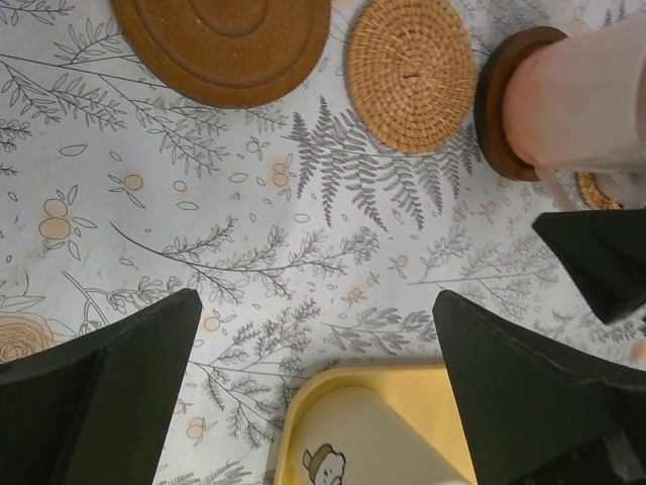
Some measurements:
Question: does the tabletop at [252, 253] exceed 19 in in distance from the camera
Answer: no

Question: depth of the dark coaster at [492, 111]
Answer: 0.270 m.

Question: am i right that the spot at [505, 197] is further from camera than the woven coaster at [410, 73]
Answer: yes

